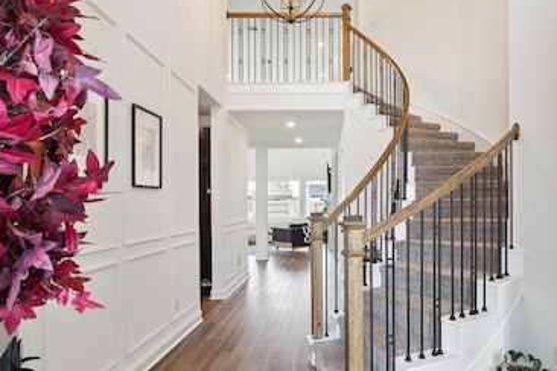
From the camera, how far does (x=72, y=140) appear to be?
0.78 metres

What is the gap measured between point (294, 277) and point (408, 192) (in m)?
3.69

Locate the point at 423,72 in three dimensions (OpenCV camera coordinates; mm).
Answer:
(2225, -1692, 5888)

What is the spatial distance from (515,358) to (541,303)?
384 millimetres

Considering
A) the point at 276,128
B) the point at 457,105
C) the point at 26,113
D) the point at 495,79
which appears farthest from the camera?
the point at 276,128

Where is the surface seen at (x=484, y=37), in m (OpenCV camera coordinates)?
(2.53, -1.79, 4.68)

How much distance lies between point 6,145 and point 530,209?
279cm

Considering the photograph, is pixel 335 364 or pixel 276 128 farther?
pixel 276 128

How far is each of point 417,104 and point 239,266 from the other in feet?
12.6

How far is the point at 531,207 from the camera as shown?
96.7 inches

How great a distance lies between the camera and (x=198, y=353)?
346 cm

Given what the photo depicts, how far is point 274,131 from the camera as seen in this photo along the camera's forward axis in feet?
26.1

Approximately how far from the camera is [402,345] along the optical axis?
249cm

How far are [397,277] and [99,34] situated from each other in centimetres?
273

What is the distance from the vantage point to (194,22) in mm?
4467

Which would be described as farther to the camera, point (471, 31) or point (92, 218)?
point (471, 31)

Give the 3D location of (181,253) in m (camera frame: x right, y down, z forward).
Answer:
(-0.88, 0.66, 3.92)

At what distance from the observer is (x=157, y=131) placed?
3416 millimetres

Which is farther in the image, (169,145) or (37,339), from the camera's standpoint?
(169,145)

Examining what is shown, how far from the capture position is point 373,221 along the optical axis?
13.2 ft

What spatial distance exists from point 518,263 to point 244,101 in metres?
4.55

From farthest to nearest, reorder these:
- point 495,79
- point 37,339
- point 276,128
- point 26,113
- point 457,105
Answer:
1. point 276,128
2. point 457,105
3. point 495,79
4. point 37,339
5. point 26,113

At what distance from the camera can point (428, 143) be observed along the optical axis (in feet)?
15.4
